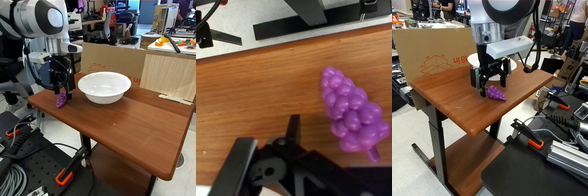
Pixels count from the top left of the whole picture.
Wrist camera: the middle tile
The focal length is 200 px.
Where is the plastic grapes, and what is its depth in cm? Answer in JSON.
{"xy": [352, 117], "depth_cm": 14.7}
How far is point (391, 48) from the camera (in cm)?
16.2
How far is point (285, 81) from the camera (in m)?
0.179
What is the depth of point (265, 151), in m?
0.113
